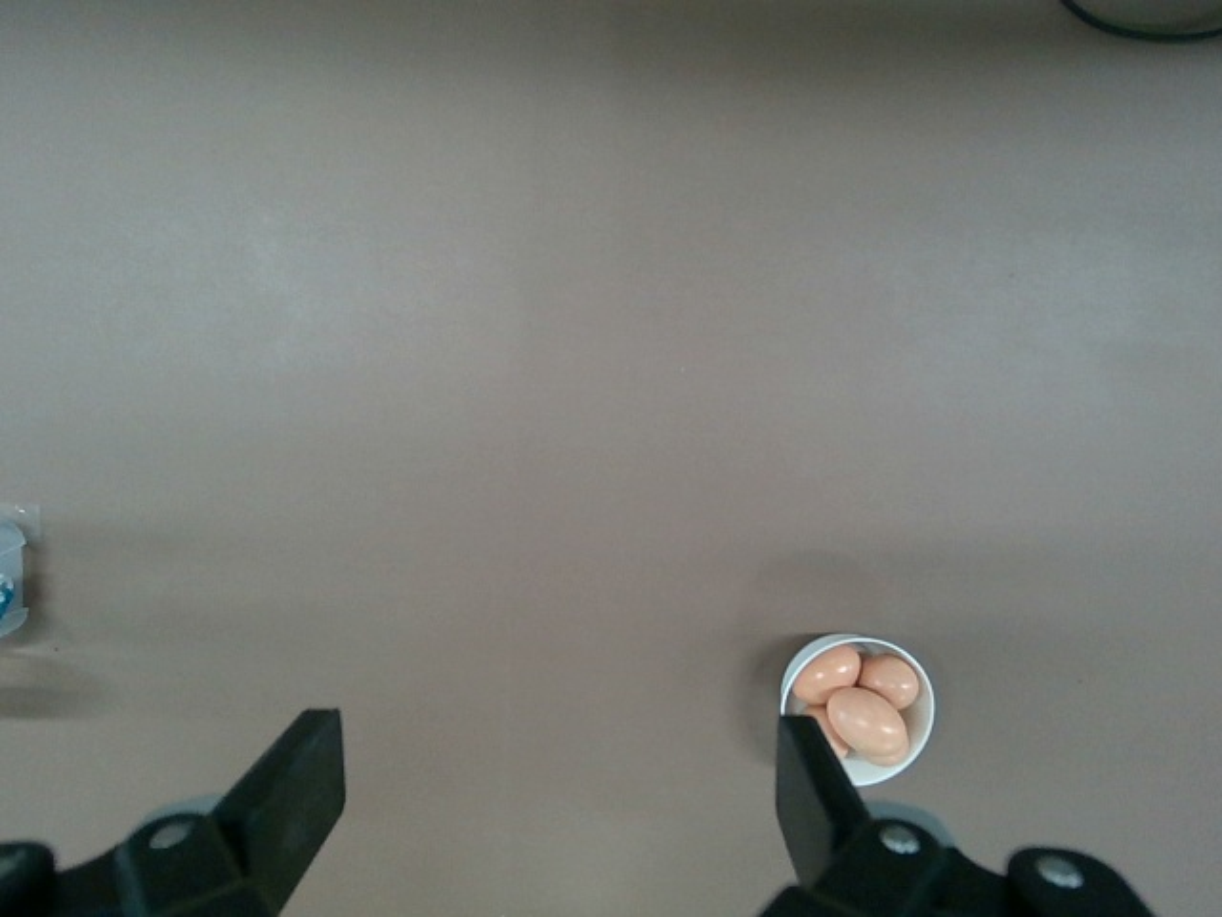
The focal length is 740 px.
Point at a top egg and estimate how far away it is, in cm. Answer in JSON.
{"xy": [833, 669], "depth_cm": 56.2}
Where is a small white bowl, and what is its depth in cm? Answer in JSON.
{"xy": [919, 717], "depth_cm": 56.3}
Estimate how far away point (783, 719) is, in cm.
14.3
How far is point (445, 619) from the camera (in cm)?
59.5
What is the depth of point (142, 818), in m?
0.608
